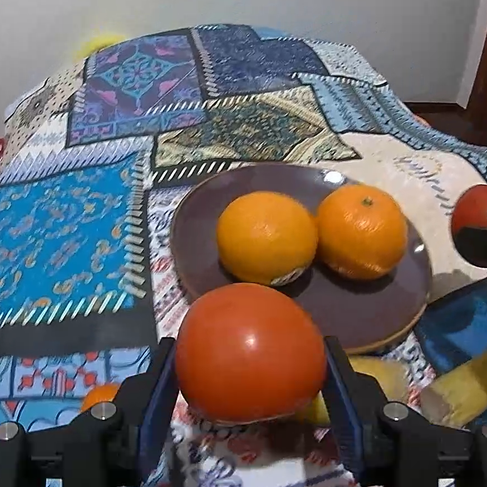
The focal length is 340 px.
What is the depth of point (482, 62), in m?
1.534
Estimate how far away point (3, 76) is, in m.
0.934
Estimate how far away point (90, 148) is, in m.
0.400
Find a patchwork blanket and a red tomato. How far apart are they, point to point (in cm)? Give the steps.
Patchwork blanket: at (50, 234), depth ≈ 26.2 cm
Red tomato: at (251, 353), depth ≈ 8.7 cm
Offset in the image plane ≈ 18.2 cm
Depth offset = 26.2 − 8.7 = 17.5 cm
Total distance = √(offset in the image plane² + depth offset²) = √(18.2² + 17.5²) = 25.2 cm
